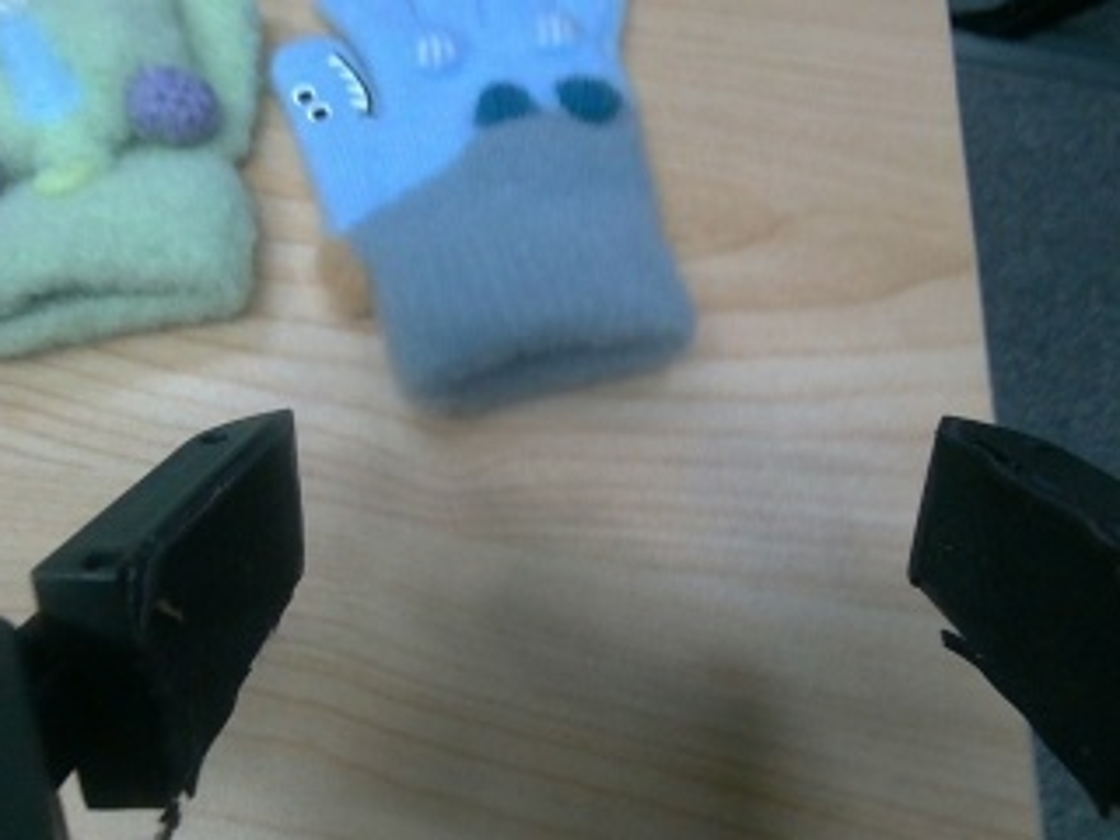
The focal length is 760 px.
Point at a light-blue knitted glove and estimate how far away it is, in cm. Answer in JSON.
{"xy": [463, 117], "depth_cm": 16.3}
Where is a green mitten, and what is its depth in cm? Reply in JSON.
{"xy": [61, 110], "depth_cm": 14.9}
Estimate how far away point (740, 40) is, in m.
0.191
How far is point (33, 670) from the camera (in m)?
0.061
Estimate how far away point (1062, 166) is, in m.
1.007
